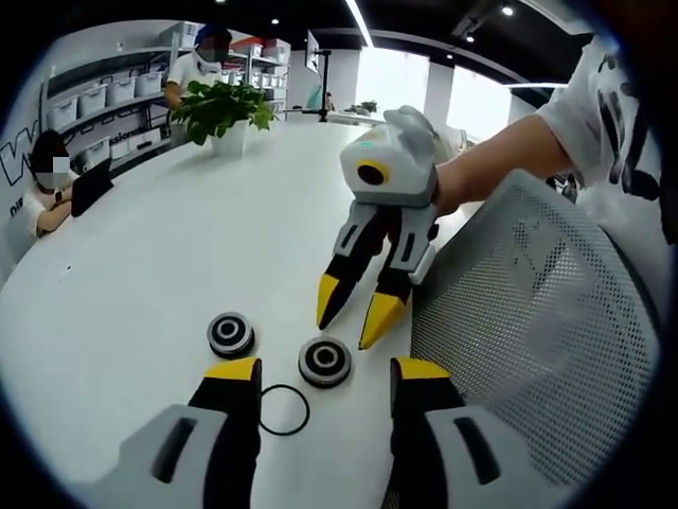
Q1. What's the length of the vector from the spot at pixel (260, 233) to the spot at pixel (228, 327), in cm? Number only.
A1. 17.6

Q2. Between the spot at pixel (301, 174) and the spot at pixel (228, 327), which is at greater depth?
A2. spot at pixel (301, 174)

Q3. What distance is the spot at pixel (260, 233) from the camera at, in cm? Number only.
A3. 32.0

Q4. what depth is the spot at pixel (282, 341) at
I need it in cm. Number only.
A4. 19.2

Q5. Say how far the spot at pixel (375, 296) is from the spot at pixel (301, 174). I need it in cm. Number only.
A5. 44.4

